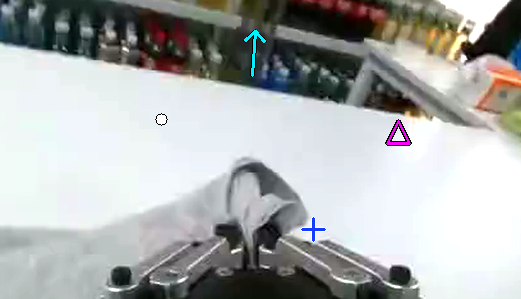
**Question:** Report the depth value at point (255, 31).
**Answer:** Point (255, 31) is at a depth of 132.3 cm.

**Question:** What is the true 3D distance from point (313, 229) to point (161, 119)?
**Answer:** Taking depth into account, point (313, 229) and point (161, 119) are 21.4 cm apart.

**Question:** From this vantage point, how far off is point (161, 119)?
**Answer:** Looking through the camera, point (161, 119) is about 49.0 cm away.

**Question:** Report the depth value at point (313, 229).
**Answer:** The camera sees point (313, 229) at a depth of 41.4 cm.

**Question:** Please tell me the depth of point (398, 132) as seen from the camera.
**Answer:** The camera sees point (398, 132) at a depth of 72.8 cm.

